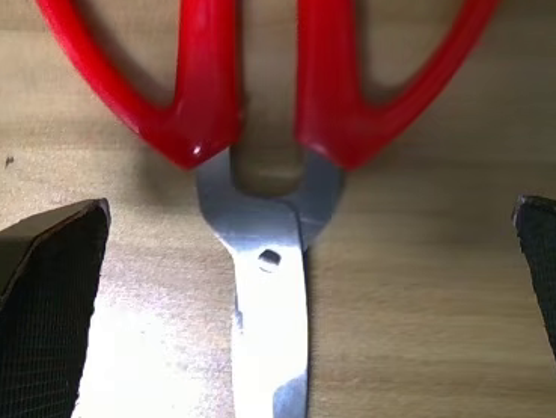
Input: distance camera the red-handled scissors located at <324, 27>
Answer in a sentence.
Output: I'd say 4.2 inches.
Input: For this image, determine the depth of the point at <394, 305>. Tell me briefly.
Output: Approximately 4.8 inches.
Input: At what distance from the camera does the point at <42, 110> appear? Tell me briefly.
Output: Looks like 4.5 inches.
